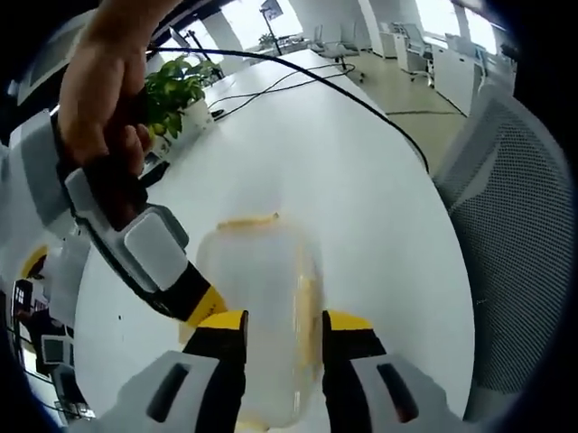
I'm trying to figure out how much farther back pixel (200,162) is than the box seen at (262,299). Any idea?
Approximately 8.7 inches.
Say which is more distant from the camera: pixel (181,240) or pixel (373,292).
Pixel (373,292).
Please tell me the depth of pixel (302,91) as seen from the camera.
Approximately 18.4 inches.
